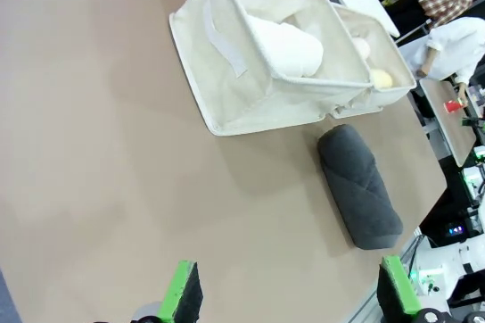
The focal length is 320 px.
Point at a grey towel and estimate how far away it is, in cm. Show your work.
Location: (358, 186)
Edge pixels: (332, 128), (383, 248)
Size in pixels = sqrt((383 - 332)^2 + (248 - 128)^2) = 130 px
Real size ≈ 21.5 cm
Depth = focal length * real size / size in pixels = 320 * 21.5 / 130 = 52.9 cm
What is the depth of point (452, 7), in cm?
266.7
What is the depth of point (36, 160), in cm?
25.4
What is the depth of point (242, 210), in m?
0.416
